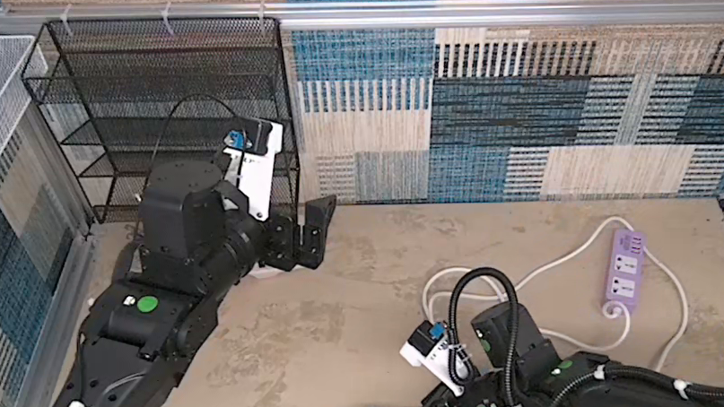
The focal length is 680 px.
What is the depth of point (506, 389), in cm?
71.9
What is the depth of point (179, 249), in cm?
53.7
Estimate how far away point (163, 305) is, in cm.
52.6
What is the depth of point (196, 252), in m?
0.556
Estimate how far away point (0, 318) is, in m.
1.011
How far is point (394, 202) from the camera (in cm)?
126.1
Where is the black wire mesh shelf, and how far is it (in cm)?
(128, 102), 110.2 cm
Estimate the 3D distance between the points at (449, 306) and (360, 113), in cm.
44.9
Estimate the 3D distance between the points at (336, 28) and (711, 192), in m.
0.755
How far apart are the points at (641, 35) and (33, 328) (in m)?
1.058
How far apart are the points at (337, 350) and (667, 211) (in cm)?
66.3
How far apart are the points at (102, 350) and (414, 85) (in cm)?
72.9
